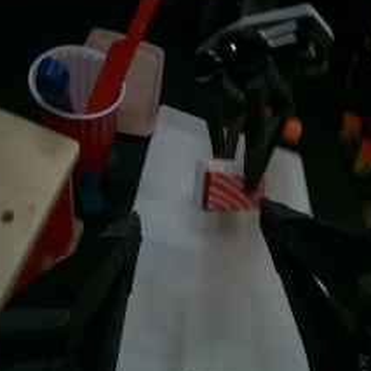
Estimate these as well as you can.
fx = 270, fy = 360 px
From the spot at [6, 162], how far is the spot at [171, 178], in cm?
20.1
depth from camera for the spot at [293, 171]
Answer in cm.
43.8
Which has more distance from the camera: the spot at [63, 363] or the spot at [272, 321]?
spot at [272, 321]
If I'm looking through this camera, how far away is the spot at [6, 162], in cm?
22.3
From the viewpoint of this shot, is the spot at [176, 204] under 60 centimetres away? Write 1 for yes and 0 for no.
1
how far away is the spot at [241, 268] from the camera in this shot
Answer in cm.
33.5
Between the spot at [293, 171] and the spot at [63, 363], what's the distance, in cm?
42.4
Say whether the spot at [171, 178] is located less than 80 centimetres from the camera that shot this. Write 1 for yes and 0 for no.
1
